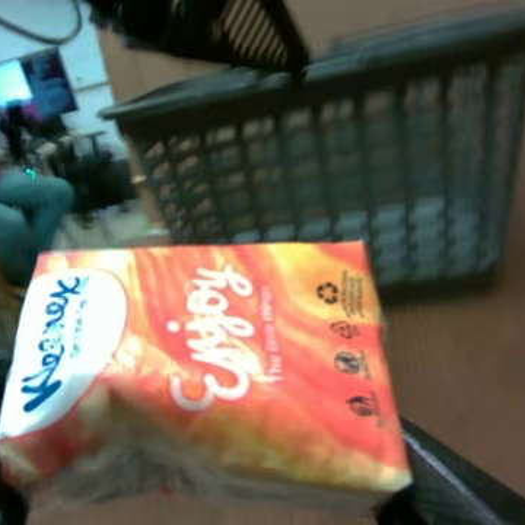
Does moving the packet to where the grey basket at <366, 152> is mean moving it farther from the camera or closer to the camera? Answer in JSON.
=> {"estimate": "farther"}
Can you tell me which way the gripper should slide sideways to line up with the grey basket at <366, 152>? Answer in JSON.
=> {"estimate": "right"}
Down or up in the image: which way moves the gripper toward the packet? Answer in JSON.
=> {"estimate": "up"}
